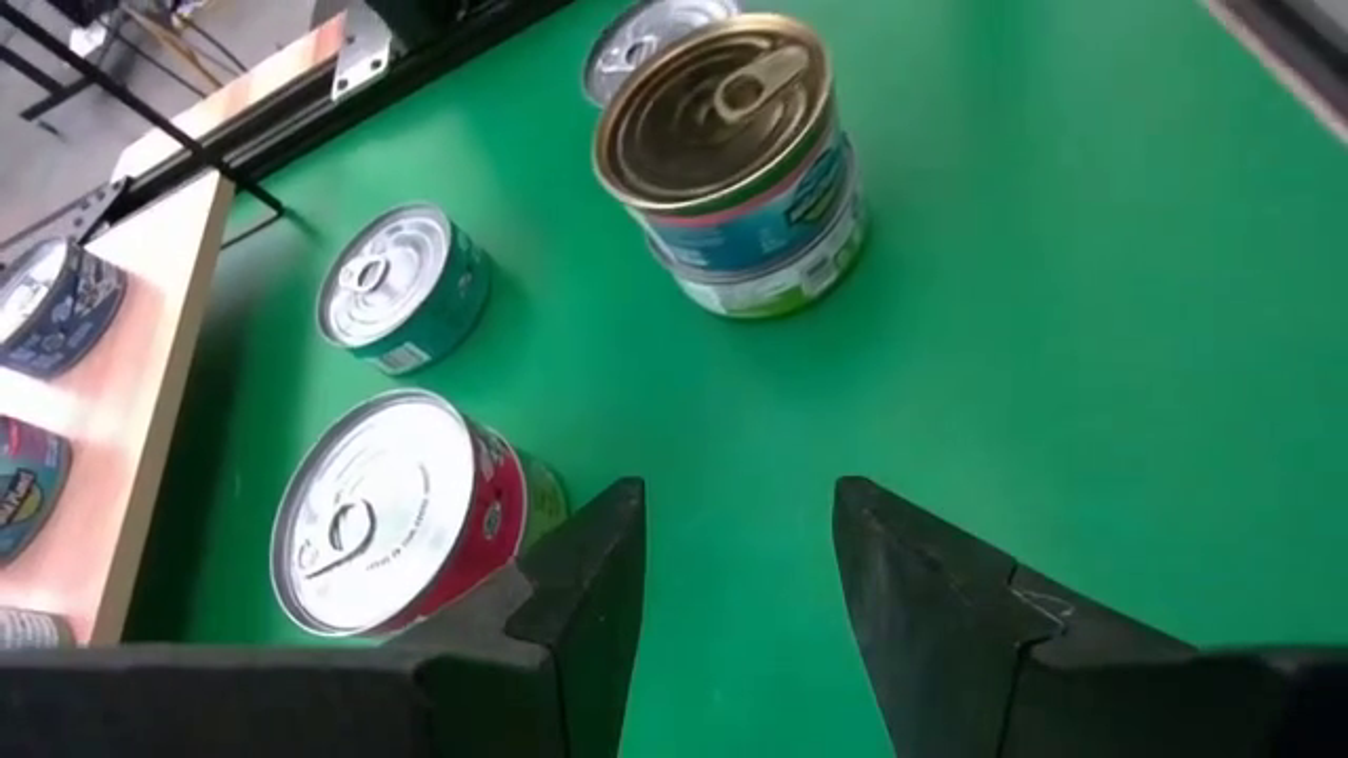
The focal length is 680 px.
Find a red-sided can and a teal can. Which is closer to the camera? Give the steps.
Red-sided can: at (397, 516), depth ≈ 22.7 cm
Teal can: at (397, 285), depth ≈ 33.3 cm
Depths: 22.7 < 33.3
Answer: red-sided can
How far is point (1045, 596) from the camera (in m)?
0.066
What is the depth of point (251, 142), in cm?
50.5
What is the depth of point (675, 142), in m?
0.229
